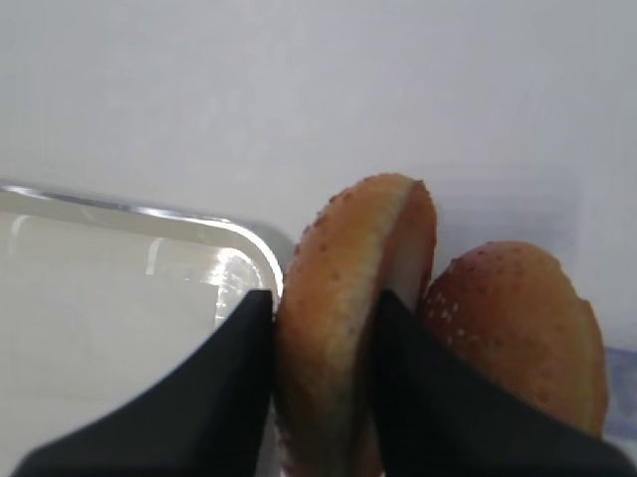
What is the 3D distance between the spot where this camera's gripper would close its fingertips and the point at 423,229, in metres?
0.042

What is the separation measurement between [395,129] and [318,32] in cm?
5.6

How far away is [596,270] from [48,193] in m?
0.223

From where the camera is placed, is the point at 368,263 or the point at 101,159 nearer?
the point at 368,263

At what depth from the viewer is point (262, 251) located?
183 mm

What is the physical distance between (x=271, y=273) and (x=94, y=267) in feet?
0.257

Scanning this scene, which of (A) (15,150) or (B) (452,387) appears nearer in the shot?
(B) (452,387)

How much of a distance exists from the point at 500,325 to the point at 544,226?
101 mm

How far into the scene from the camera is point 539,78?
0.690 feet

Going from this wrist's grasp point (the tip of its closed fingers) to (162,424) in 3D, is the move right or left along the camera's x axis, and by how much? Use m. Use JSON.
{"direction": "left", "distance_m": 0.020}

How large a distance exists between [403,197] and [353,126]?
4.03 inches

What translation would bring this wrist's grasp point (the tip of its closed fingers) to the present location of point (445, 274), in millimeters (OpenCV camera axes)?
(38, -9, 26)

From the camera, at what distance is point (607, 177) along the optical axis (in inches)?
8.03

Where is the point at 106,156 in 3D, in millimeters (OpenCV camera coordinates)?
(-95, -29, 216)

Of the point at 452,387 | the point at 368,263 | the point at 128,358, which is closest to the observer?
the point at 452,387

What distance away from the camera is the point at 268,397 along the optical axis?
0.361 ft

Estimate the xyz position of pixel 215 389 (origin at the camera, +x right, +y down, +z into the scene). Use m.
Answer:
(-0.016, 0.025, 0.075)

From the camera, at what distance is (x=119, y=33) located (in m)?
0.221

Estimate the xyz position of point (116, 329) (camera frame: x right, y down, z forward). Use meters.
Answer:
(-0.086, 0.045, 0.206)

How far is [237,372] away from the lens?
3.16 inches

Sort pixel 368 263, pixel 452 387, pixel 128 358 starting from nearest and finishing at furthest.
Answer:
1. pixel 452 387
2. pixel 368 263
3. pixel 128 358

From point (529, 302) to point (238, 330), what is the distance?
0.070 m

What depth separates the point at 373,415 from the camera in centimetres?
11.0

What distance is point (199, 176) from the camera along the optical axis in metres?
0.213

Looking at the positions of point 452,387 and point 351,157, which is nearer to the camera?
point 452,387

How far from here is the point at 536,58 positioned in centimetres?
21.1

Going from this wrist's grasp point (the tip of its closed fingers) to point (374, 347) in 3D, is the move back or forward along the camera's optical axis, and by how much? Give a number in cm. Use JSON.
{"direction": "back", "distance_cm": 1.8}
